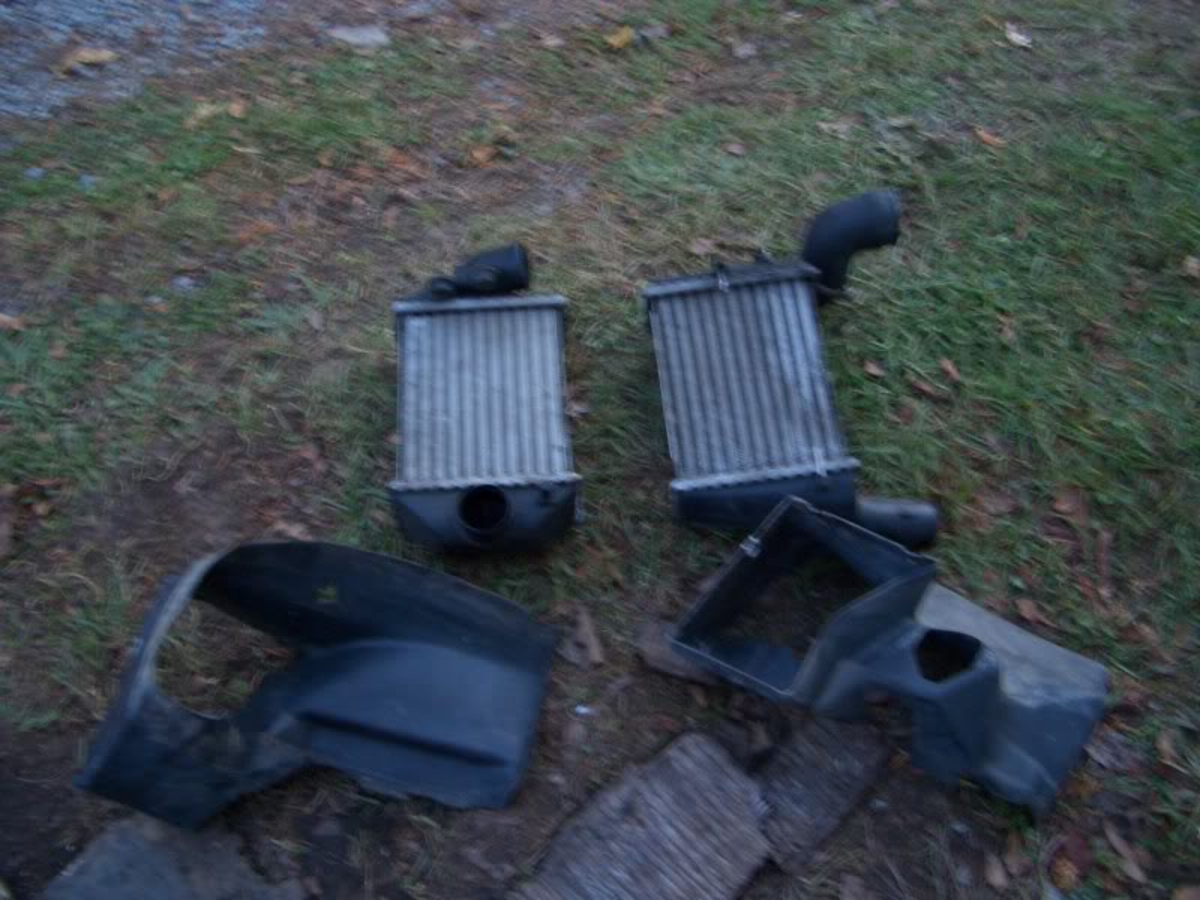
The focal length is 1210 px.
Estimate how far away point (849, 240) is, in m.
1.51
